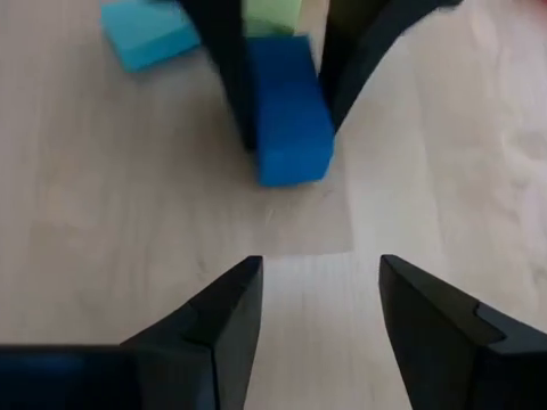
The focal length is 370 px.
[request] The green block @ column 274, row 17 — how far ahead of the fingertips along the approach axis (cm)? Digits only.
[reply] 11.3
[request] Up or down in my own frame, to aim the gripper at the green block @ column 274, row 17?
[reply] up
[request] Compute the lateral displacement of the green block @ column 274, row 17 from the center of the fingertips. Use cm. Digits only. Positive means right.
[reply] -1.6
